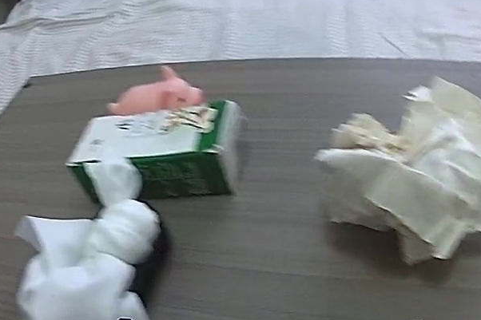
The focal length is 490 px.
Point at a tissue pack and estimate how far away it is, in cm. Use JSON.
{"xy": [184, 151], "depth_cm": 21.3}
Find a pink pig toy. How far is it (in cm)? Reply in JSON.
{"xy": [166, 93], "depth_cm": 24.8}
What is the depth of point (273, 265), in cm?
20.1
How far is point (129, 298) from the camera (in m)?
0.17
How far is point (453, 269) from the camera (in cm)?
18.2
